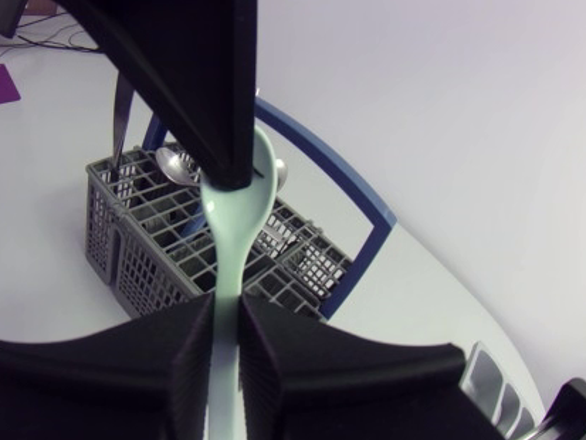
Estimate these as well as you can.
From the viewpoint of this photo, the spot at <427, 331> is forty-eight centimetres away.
The spot at <490, 172> has a depth from the camera of fifty-eight centimetres.
From the viewpoint of this photo, the spot at <97, 138> is forty-four centimetres away.
The camera is separated from the spot at <27, 127> by thirty-eight centimetres.
Looking at the spot at <179, 37> and the spot at <175, 198>, the one further back is the spot at <175, 198>.
The distance between the lens and the spot at <136, 33> is six centimetres.
In the real scene, the spot at <175, 198> and the spot at <490, 172> are separated by sixty-two centimetres, point to point.
